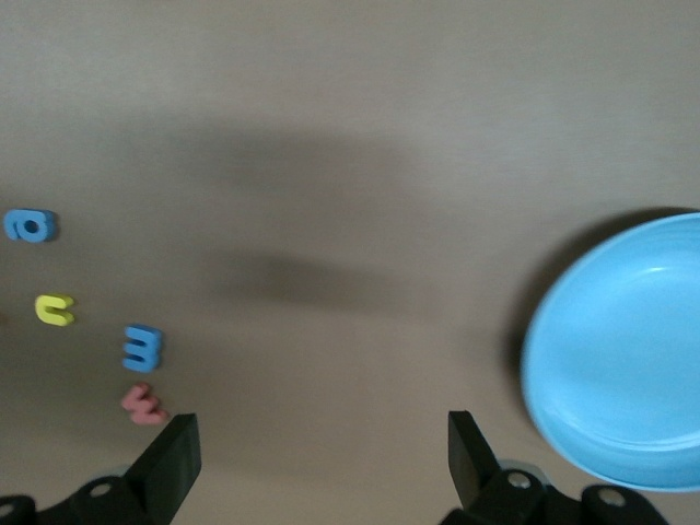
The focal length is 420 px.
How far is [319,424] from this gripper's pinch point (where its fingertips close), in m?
0.184

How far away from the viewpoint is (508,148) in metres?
0.268

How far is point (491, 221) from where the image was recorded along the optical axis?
281 millimetres

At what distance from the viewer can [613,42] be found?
0.812 feet

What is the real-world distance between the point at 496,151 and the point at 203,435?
313 millimetres

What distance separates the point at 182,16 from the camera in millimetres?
265

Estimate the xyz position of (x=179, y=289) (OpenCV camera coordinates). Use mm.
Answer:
(-128, 19, 314)

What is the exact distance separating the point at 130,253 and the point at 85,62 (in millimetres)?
130

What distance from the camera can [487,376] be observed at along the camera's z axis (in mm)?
311

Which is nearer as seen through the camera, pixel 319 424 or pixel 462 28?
pixel 462 28

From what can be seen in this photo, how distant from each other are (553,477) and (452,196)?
0.775ft

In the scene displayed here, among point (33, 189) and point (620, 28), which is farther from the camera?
point (33, 189)

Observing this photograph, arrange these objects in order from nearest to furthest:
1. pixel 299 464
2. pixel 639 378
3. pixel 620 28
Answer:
1. pixel 620 28
2. pixel 639 378
3. pixel 299 464

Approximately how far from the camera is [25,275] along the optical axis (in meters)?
0.323

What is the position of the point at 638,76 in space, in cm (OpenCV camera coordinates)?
(17.1, -11.3, 25.1)

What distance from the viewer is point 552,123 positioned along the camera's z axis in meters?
0.262

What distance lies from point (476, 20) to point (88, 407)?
0.410 meters

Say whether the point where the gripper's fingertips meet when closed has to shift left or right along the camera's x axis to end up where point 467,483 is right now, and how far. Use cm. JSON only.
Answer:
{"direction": "right", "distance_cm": 4.4}

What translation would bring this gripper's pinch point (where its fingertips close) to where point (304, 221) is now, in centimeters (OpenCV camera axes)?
(-2.2, -8.9, 12.8)

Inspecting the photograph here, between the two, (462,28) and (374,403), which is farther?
(374,403)

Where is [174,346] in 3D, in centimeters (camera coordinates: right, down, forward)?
(-13.8, 6.4, 32.7)

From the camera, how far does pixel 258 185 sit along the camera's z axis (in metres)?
0.288

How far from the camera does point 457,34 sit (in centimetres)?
25.4

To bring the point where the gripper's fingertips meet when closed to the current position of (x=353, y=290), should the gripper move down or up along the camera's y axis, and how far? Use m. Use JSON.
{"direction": "up", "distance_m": 0.041}

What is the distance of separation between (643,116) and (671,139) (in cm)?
2.3

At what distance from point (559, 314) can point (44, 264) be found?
37.7 cm

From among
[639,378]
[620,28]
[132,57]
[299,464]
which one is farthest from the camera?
[299,464]
